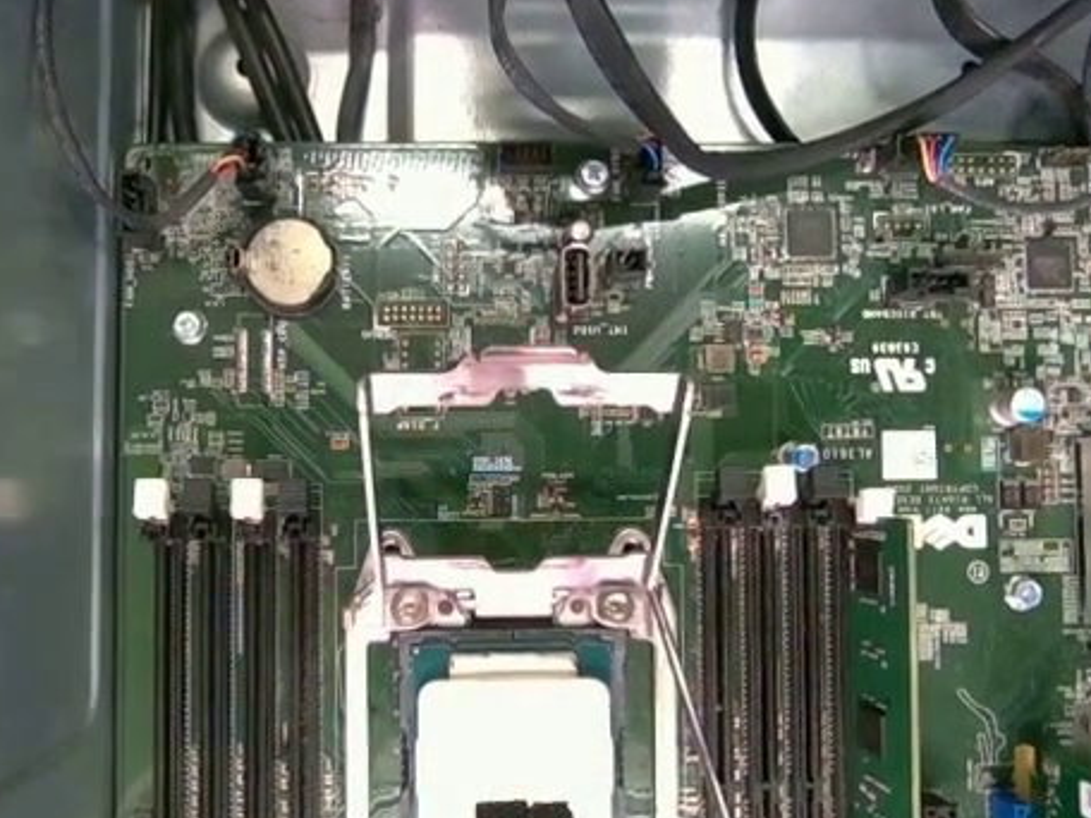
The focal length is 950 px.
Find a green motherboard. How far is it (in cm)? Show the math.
Pixel: (489, 417)
Edges: (121, 560), (1087, 585)
Apparent size = sqrt((1087 - 121)^2 + (585 - 560)^2) = 966 px
Physical size ≈ 22.6 cm
Depth = focal length * physical size / apparent size = 950 * 22.6 / 966 = 22.2 cm
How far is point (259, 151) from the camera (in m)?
0.210
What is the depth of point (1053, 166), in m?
0.227
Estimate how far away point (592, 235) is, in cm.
21.7
